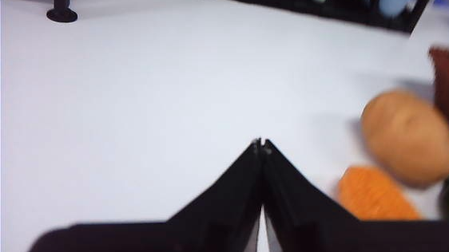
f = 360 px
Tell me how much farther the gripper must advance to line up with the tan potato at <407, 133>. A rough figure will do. Still 15cm.
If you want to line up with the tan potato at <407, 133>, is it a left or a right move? The answer is right.
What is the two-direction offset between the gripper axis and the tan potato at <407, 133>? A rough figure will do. The gripper should go 12cm right and 7cm down.
